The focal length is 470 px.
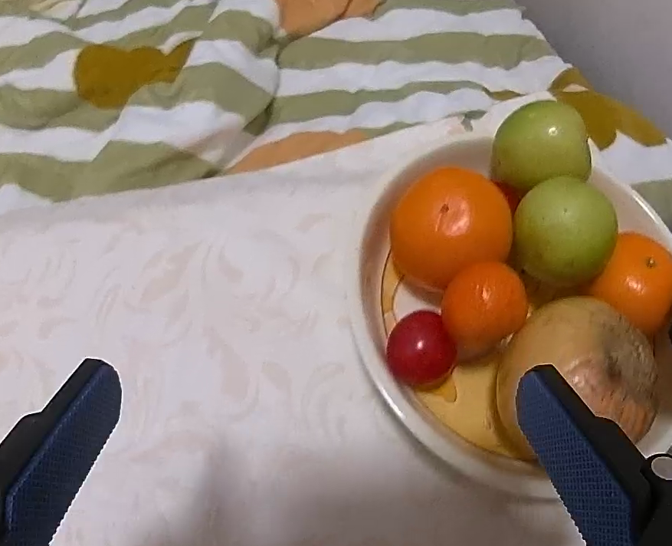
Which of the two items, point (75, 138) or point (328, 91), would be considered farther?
point (328, 91)

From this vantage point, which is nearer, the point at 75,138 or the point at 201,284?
the point at 201,284

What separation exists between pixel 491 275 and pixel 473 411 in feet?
0.217

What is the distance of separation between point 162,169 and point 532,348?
39.4 centimetres

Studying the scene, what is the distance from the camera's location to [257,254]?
0.242 meters

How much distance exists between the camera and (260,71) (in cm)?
56.4

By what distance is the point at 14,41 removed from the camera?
57.1 centimetres

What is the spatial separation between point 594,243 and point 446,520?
137 millimetres

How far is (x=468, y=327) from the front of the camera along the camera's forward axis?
0.179 m

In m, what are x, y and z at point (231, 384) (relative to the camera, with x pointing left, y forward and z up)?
(0.047, 0.206, -0.051)

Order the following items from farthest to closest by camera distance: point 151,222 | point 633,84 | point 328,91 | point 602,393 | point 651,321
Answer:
point 633,84
point 328,91
point 151,222
point 651,321
point 602,393

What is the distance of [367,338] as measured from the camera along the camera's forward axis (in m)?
0.188

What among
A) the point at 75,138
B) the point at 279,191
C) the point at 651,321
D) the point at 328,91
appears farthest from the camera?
the point at 328,91

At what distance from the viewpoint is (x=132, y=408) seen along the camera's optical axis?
0.639 feet

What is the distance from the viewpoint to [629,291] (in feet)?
0.639

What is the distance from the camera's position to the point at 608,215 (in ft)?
0.629

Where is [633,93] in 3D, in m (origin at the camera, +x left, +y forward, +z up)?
(-0.559, 0.705, 0.318)

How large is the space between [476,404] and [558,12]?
3.188ft

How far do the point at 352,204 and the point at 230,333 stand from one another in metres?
0.101

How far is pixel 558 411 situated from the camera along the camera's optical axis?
0.298ft

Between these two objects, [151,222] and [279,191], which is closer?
[151,222]

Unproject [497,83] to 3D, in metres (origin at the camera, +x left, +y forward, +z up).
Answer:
(-0.239, 0.622, 0.271)

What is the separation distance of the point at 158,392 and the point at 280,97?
48.6cm
